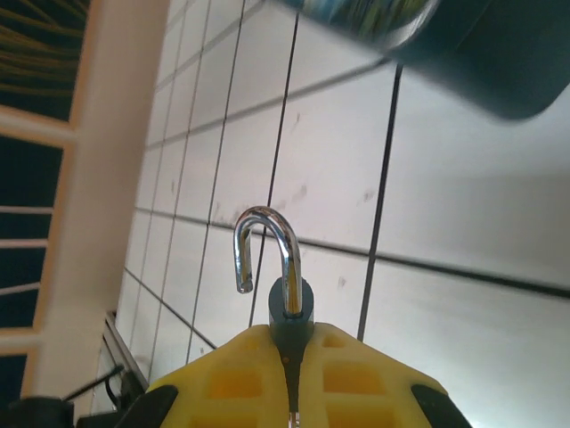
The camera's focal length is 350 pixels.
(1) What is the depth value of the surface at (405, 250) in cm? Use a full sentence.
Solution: From the lens, the surface at (405, 250) is about 15.8cm away.
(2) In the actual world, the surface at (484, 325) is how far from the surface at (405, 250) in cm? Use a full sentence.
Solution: The straight-line distance between the surface at (484, 325) and the surface at (405, 250) is 4.4cm.
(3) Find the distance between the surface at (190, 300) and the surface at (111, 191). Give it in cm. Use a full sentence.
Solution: A straight line from the surface at (190, 300) to the surface at (111, 191) would be 37.1cm long.
